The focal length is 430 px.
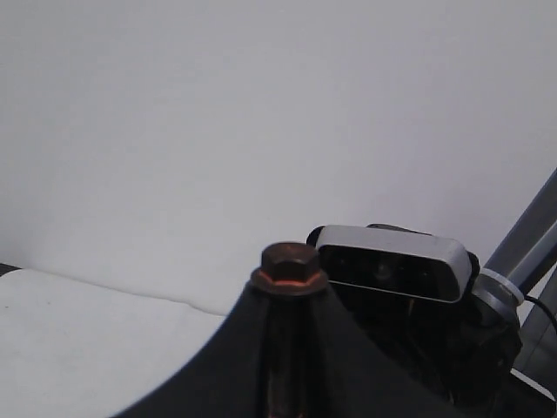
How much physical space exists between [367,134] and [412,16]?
0.500 feet

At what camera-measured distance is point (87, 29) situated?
575 mm

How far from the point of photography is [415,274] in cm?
20.2

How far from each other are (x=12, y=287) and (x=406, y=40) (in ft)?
2.192

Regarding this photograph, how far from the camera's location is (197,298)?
679mm

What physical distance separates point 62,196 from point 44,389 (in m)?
0.285

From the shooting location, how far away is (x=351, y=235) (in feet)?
0.702

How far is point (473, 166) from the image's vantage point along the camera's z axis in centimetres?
57.1

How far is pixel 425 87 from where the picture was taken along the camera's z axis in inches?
21.75

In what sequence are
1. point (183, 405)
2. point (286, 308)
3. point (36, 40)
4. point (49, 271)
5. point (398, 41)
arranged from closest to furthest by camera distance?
point (183, 405)
point (286, 308)
point (398, 41)
point (36, 40)
point (49, 271)

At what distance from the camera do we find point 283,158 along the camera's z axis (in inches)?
23.56

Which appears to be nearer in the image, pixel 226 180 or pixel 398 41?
pixel 398 41

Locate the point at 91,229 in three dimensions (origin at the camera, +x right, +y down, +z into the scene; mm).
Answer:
(-288, 60, 666)

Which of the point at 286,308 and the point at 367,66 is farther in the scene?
the point at 367,66

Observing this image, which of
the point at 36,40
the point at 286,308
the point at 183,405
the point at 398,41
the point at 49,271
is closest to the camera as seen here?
the point at 183,405

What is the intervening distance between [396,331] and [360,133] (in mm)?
380

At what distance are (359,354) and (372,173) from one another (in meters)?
0.525

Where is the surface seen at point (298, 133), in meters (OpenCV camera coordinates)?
(0.026, -0.077, 0.585)

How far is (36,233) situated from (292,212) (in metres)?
0.405

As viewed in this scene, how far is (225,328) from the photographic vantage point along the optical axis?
88 mm

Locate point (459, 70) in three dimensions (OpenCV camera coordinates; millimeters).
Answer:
(225, -149, 543)

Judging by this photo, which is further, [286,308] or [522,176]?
[522,176]

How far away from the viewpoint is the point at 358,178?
59.4cm
